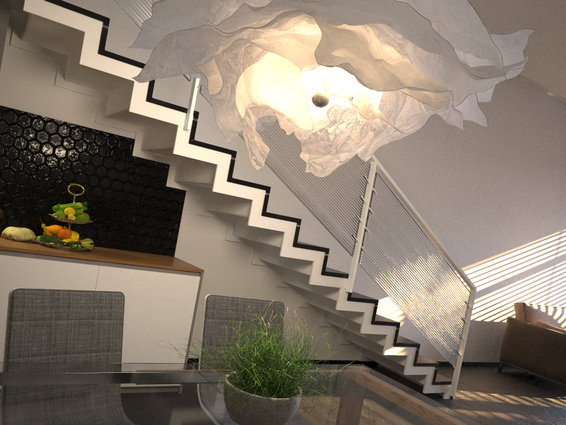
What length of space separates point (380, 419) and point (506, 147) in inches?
207

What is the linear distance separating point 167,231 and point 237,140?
0.95 metres

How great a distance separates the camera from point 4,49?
3273mm

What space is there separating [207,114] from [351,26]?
2.91 m

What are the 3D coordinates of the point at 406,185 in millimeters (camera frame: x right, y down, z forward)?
(1293, -283, 5282)

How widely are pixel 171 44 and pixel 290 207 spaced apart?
319 centimetres

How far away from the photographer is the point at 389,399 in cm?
191

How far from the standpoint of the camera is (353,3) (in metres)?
1.02

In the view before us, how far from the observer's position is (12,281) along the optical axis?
2.84 m

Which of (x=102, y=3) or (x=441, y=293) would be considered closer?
(x=102, y=3)

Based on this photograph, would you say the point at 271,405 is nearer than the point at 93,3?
Yes

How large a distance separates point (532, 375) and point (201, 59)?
6391 mm

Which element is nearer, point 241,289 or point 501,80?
point 501,80

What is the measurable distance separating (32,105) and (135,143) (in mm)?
705

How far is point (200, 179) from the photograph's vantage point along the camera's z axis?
3477 mm

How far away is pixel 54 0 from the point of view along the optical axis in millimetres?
2594

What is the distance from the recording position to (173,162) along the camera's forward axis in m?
3.90

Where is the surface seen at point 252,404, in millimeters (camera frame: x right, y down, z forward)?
(-83, 532, 1363)

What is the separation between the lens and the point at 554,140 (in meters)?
6.64

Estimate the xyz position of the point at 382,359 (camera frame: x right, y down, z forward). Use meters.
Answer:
(0.99, 1.46, 4.92)

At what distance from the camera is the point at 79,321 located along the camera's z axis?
72.8 inches

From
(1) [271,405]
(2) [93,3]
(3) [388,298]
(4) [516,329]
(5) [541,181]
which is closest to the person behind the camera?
(1) [271,405]

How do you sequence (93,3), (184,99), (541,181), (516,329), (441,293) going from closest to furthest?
(93,3), (184,99), (441,293), (516,329), (541,181)
